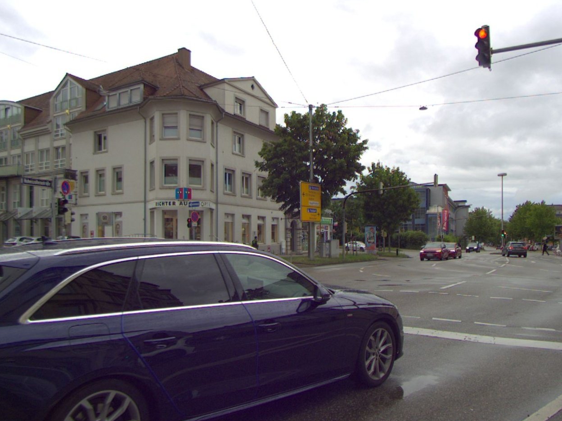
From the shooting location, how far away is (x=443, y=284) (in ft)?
43.7

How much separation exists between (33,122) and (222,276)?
46.2 metres

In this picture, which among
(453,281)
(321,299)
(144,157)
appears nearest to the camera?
(321,299)

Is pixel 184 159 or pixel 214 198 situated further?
pixel 214 198

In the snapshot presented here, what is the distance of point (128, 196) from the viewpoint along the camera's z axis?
34.4 m

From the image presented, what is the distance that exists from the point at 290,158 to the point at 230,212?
27.0 ft

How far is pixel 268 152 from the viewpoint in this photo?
31.7 metres

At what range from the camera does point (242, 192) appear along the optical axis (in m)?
38.6

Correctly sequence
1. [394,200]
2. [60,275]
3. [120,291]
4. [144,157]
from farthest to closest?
[394,200], [144,157], [120,291], [60,275]

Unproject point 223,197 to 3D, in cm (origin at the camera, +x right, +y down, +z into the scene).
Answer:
(-475, -99, 3607)

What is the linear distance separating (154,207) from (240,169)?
9.34m

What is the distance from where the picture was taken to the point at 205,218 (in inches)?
1282

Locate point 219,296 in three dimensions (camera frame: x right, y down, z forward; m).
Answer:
(-0.47, 0.62, 3.29)

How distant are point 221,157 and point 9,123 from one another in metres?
25.3

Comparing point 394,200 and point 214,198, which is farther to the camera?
point 394,200

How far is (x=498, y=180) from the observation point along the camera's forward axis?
196ft

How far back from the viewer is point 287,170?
31.3 metres

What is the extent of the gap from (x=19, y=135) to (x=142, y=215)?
20.4 meters

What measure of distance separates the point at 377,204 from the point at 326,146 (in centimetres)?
2335

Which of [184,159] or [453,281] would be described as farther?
[184,159]

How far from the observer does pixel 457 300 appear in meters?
10.2

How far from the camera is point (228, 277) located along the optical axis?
339 cm

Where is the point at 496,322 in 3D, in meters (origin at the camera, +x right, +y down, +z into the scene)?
(3.72, 1.87, 7.76)
